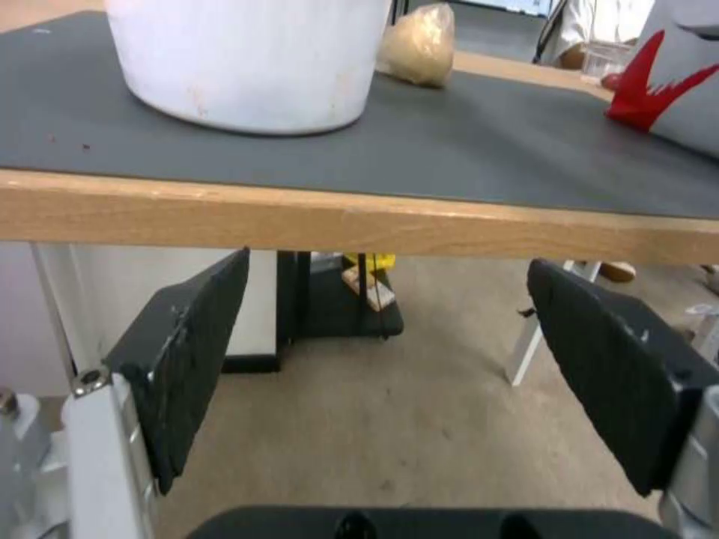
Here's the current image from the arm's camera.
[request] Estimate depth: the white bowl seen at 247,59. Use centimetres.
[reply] about 22.3 cm
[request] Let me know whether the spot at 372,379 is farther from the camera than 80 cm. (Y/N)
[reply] Y
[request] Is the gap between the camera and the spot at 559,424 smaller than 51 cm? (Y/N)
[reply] N
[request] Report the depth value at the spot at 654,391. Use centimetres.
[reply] about 8.2 cm
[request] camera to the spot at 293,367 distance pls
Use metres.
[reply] about 1.157 m
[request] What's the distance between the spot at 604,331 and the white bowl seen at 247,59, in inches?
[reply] about 8.5 in
